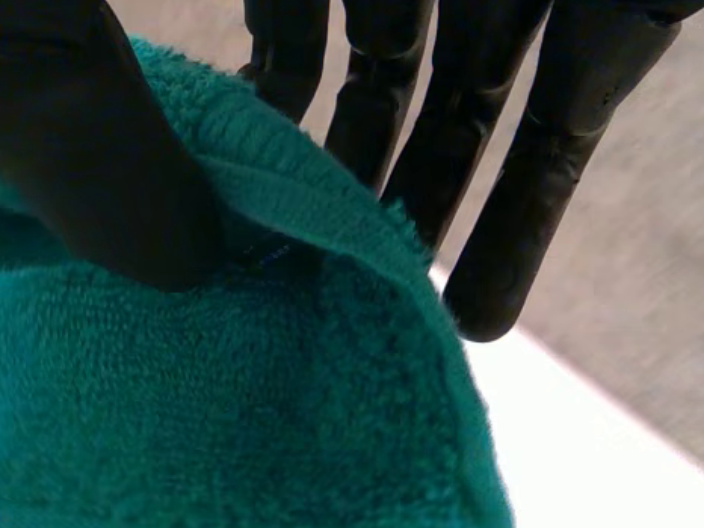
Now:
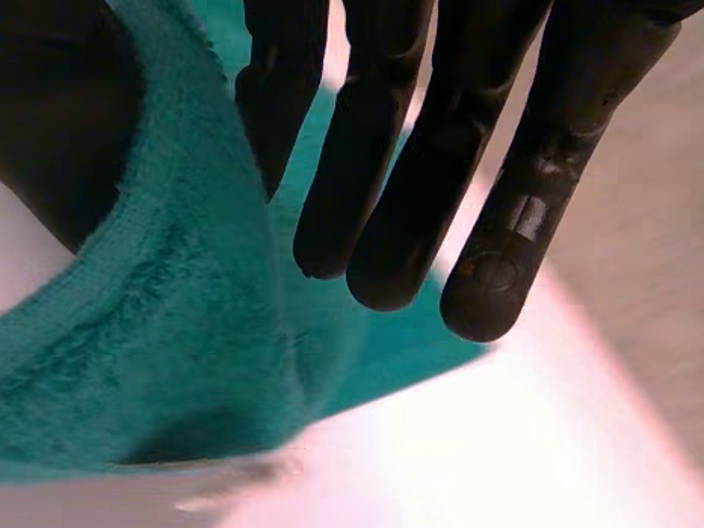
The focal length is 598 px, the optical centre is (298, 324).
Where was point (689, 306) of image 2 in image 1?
[691, 346]
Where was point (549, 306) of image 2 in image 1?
[554, 381]
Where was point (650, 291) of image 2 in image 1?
[648, 340]
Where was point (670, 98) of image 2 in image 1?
[603, 163]
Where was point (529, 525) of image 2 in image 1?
out of view
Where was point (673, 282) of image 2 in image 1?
[667, 327]
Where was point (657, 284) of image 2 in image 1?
[653, 332]
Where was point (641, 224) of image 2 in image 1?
[617, 279]
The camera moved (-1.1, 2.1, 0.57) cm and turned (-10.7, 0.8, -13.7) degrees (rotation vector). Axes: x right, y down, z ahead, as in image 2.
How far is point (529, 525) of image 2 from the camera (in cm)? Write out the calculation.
Match in image 1: out of view, so can't triangulate
Depth by eye ≈ 33.6 cm
